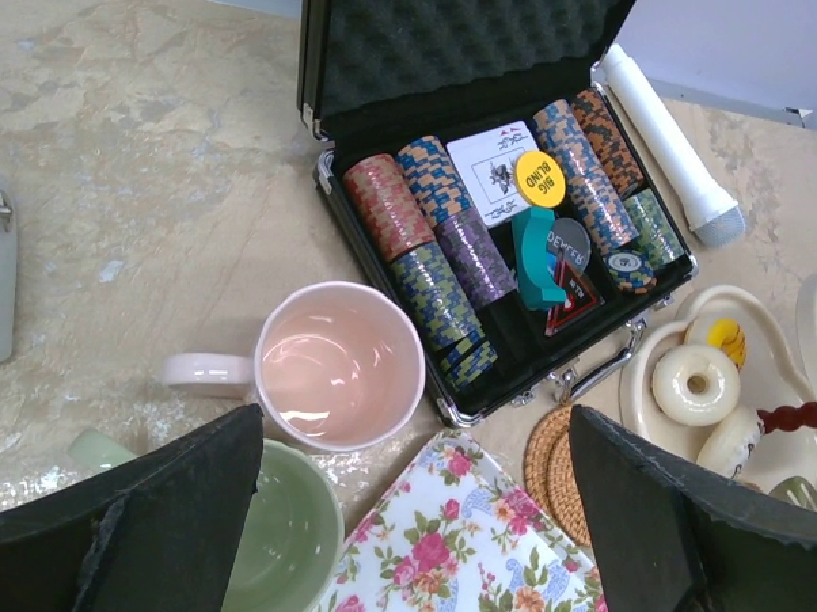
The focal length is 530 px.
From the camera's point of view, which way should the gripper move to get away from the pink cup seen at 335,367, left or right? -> Right
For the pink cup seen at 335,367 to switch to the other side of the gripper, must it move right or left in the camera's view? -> Right
